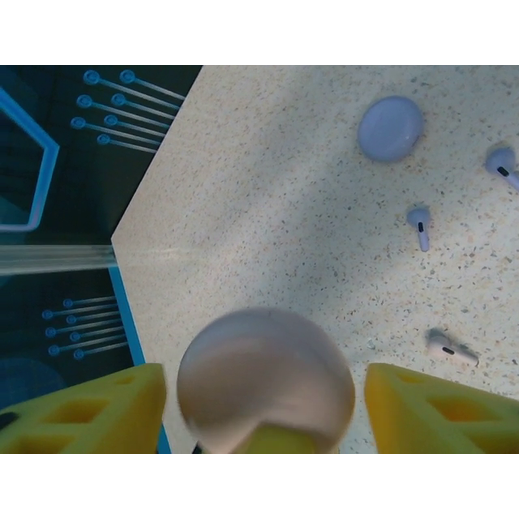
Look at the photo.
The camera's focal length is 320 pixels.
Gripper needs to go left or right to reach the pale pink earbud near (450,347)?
right
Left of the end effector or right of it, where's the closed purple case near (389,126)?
right
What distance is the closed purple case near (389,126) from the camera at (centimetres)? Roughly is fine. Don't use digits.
twenty-four centimetres
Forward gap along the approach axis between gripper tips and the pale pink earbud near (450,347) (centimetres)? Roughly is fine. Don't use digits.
eleven centimetres
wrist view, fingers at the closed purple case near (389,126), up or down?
up
